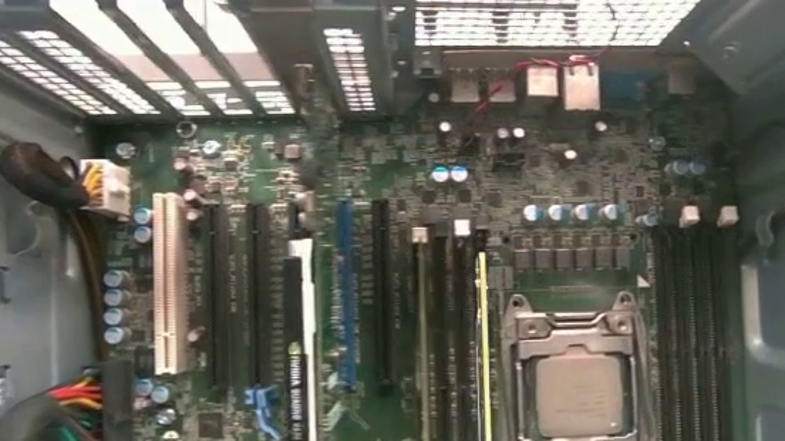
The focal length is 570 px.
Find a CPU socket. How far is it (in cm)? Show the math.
Position in the image: (575, 393)
Opposite edges: (502, 391), (649, 391)
Size in the image = 649 − 502 = 147 px
Physical size ≈ 7.5 cm
Depth = focal length × physical size / size in the image = 570 × 7.5 / 147 = 29.1 cm
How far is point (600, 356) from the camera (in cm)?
28.3
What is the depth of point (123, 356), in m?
0.269
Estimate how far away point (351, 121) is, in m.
0.286
